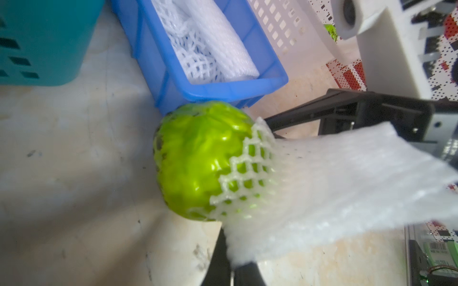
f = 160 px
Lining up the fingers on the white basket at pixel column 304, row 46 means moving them 8.1 cm right and 9.6 cm up.
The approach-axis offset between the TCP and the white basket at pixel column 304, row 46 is 14.2 cm.
